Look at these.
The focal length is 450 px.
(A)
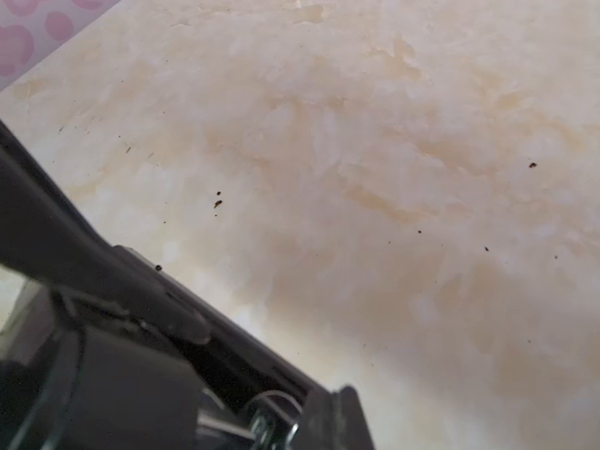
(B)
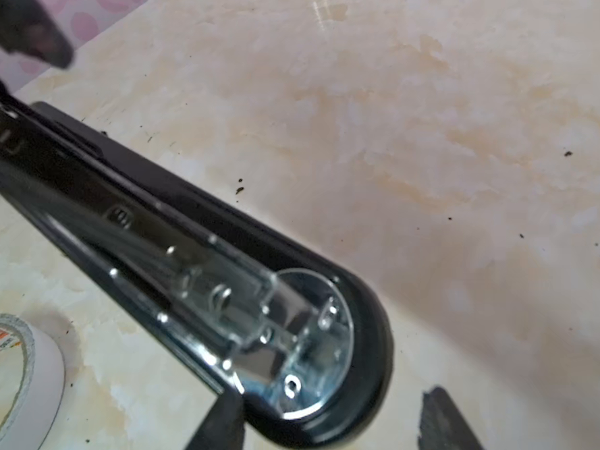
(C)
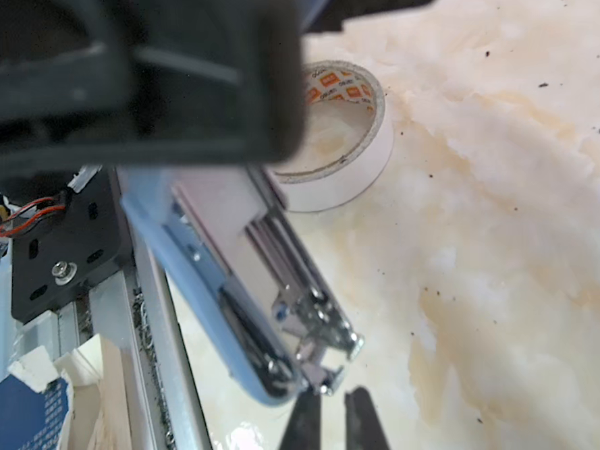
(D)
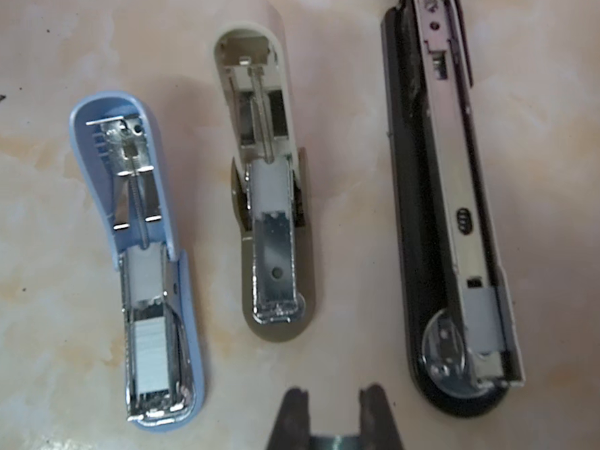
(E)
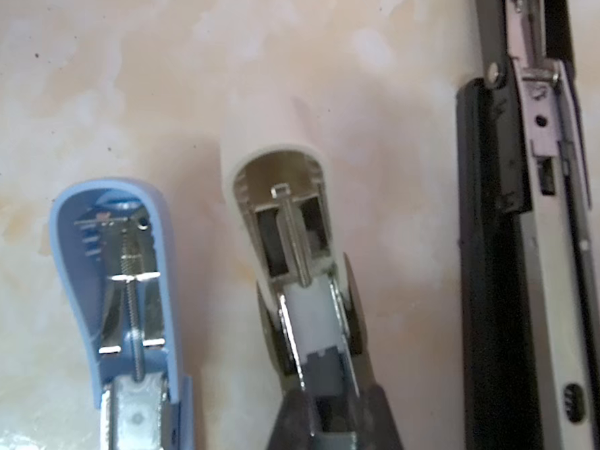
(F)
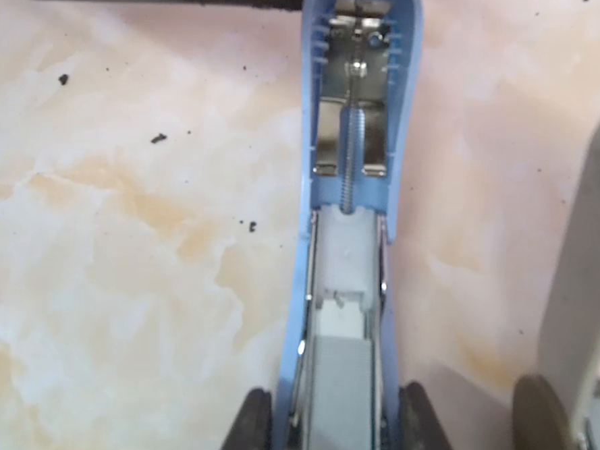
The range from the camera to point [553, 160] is 124 mm.
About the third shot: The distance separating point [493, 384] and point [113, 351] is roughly 174 mm.
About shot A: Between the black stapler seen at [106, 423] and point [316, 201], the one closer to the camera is the black stapler seen at [106, 423].
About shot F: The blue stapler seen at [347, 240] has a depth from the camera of 106 mm.
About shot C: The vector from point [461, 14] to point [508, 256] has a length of 175 mm.
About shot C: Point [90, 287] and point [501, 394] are 220 mm apart.
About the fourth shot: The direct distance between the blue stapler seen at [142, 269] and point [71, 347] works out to 43 mm.
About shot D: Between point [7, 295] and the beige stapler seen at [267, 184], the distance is 112 mm.
